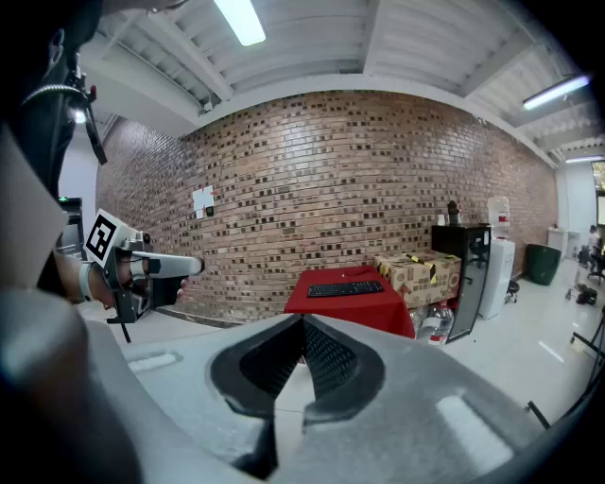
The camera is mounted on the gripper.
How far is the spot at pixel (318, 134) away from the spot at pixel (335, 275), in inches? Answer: 46.9 in.
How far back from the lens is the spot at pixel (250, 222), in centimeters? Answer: 126.2 cm.
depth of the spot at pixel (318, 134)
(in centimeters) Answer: 105.0 cm.
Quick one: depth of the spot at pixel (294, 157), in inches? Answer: 43.8 in.
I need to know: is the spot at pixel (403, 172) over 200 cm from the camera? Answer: No.
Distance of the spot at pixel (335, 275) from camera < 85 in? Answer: Yes.
